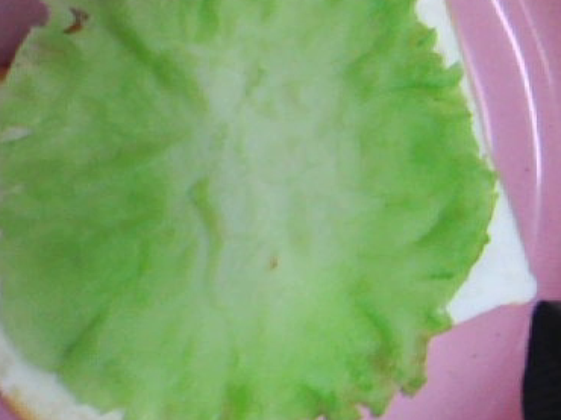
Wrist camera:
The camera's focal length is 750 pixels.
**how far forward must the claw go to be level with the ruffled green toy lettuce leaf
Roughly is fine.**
0.04 m

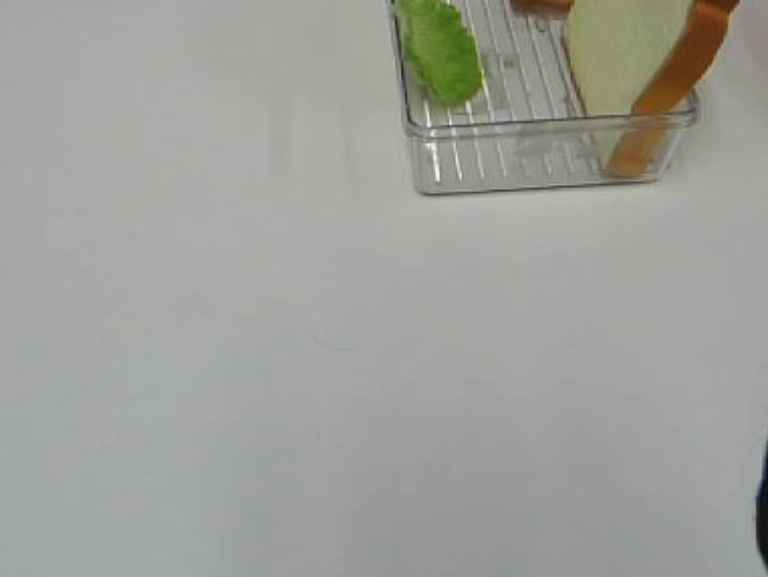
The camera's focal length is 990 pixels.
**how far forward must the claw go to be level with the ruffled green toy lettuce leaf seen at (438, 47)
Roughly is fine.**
0.41 m

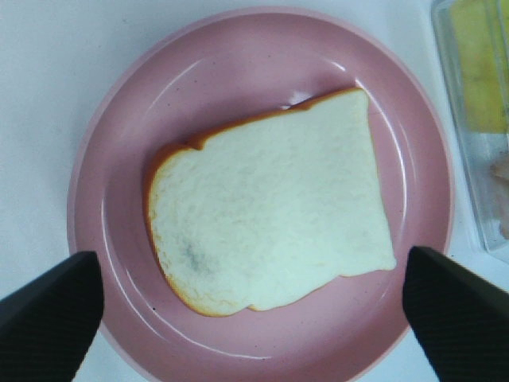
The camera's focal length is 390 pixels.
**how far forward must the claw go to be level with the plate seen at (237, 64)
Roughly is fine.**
0.12 m

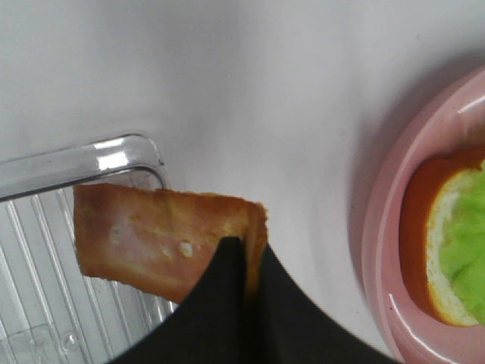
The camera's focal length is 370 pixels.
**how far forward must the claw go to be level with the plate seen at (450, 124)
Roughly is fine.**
0.10 m

